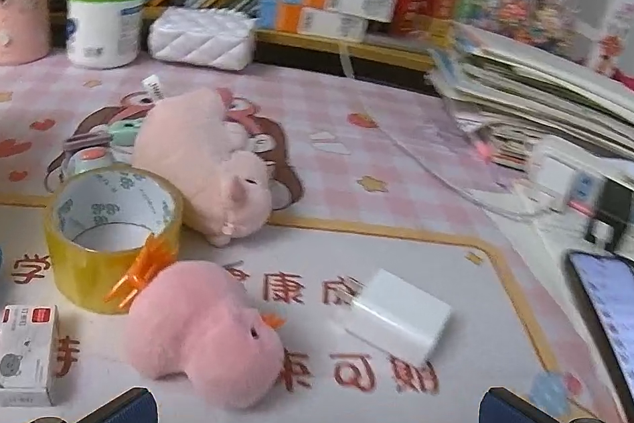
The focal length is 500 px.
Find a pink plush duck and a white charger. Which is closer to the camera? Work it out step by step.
Pink plush duck: at (213, 344), depth: about 22.3 cm
White charger: at (398, 324), depth: about 27.7 cm
Depths: 22.3 < 27.7
Closer to the camera: pink plush duck
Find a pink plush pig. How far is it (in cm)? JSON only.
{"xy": [207, 170], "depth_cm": 30.4}
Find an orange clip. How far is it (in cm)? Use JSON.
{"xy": [136, 271], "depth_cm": 24.6}
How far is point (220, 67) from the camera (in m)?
0.569
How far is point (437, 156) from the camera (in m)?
0.515
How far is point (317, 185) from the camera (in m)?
0.419
